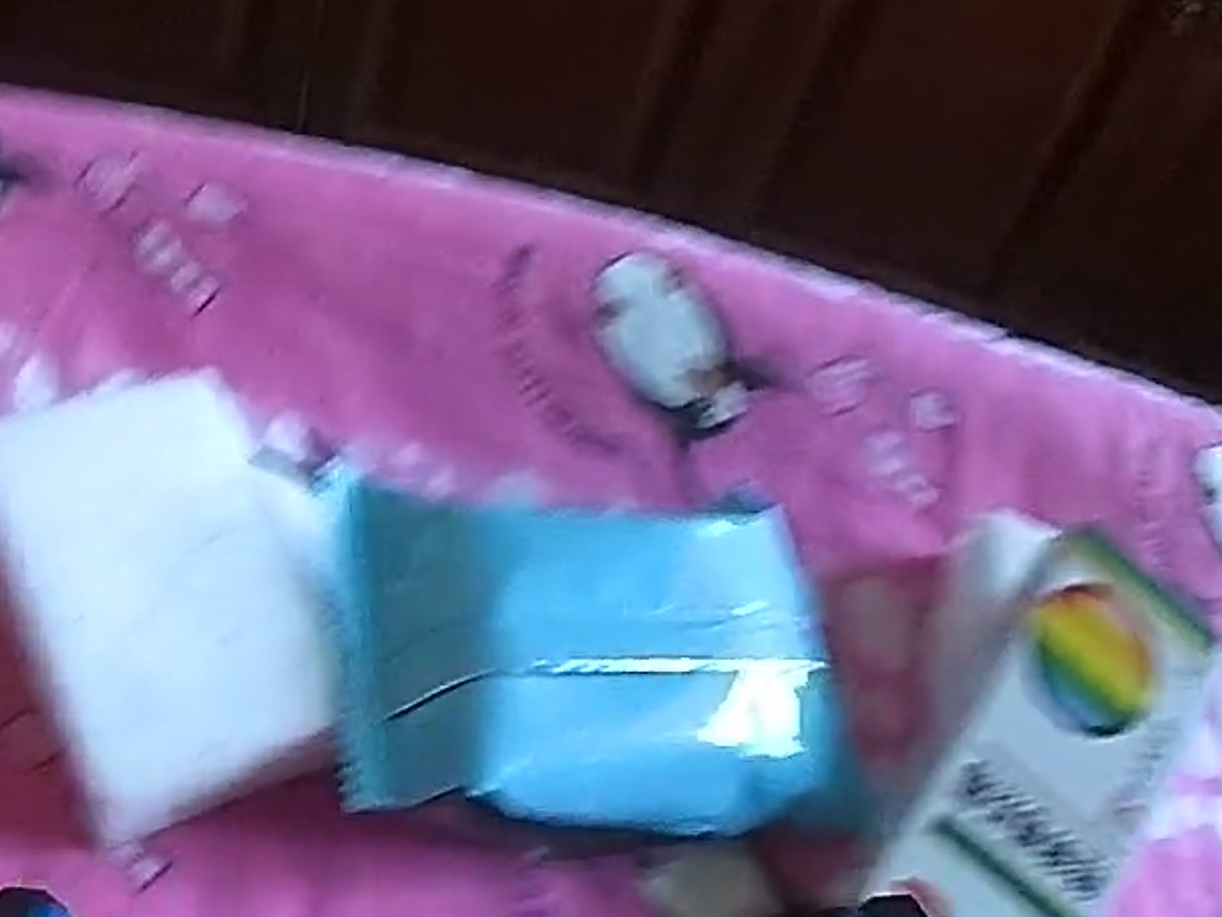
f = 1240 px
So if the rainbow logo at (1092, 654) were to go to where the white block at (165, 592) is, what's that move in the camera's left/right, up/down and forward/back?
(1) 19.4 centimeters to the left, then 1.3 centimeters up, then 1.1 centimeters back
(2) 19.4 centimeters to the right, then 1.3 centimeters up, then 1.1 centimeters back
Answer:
(1)
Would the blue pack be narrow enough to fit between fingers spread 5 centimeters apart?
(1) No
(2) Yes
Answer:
(1)
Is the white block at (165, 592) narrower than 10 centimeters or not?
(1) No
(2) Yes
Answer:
(2)
